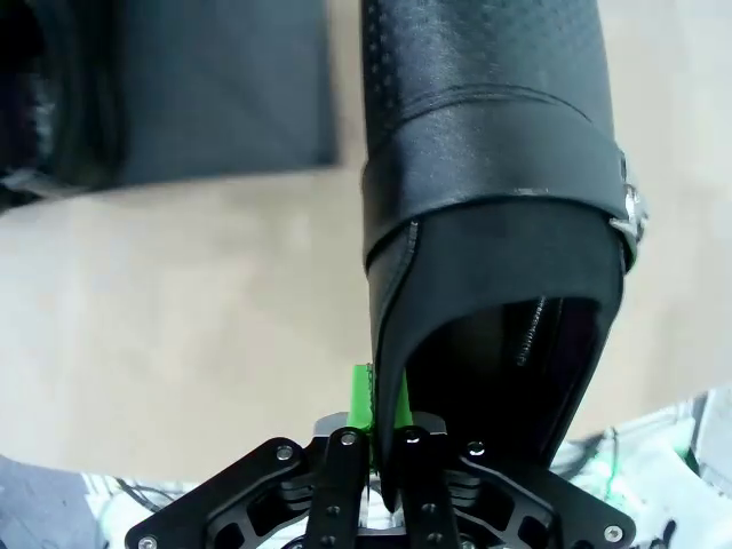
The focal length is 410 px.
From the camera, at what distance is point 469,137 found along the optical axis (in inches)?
3.28

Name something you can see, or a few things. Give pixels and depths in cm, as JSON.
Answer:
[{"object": "glossy black shoe", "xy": [492, 170], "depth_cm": 8.0}]

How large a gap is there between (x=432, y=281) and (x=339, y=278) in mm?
254

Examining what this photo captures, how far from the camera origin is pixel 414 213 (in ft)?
0.281

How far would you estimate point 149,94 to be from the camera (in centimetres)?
23.4

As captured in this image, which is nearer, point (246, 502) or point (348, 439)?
point (246, 502)

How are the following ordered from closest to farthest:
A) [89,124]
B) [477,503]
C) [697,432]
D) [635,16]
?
[477,503]
[89,124]
[635,16]
[697,432]

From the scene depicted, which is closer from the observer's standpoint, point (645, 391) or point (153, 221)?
point (153, 221)

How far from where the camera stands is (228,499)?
84 mm

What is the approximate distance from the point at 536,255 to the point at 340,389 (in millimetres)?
296

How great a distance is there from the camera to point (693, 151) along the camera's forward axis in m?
0.341

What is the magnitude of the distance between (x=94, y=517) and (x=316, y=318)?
1791 mm

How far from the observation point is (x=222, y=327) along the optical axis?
0.336 m

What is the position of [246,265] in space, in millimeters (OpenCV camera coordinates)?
(-97, -10, 329)

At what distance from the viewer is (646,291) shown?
0.358 metres

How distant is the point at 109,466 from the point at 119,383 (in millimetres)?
109

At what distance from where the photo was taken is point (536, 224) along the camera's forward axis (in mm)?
79

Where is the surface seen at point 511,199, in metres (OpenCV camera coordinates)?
(0.030, -0.016, 0.079)
